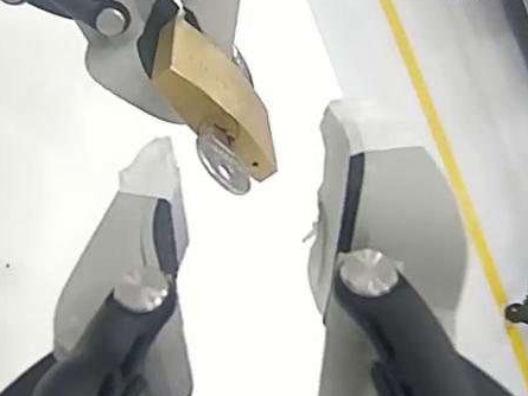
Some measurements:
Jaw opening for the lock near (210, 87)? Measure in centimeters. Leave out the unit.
2.4
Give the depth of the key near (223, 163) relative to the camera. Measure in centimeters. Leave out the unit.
17.8
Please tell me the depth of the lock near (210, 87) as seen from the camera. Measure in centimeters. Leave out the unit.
16.0
